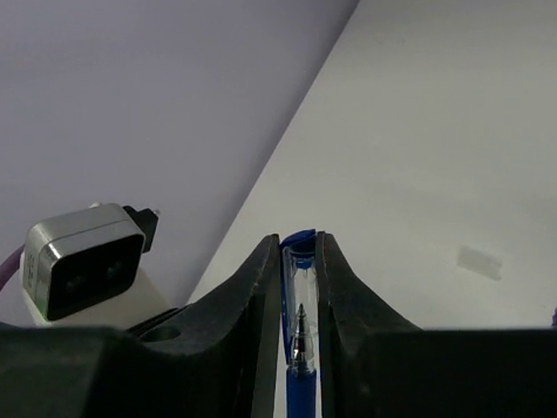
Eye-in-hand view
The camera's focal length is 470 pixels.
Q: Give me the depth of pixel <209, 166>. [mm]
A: 750 millimeters.
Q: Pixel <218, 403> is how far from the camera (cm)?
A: 5.6 centimeters, roughly.
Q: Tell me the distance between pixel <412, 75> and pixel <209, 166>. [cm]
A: Somewhere around 34.6 centimeters.
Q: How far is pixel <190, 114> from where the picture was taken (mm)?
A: Somewhere near 721 millimeters.
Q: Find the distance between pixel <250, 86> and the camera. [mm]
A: Around 754 millimeters.
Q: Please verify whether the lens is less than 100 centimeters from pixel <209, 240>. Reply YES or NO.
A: YES
